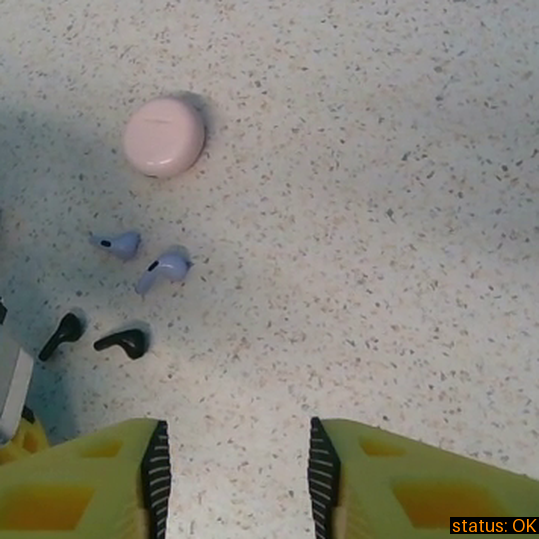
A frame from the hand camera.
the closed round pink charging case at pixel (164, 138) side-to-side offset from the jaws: left: 40 mm
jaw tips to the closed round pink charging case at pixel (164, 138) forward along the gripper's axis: 256 mm
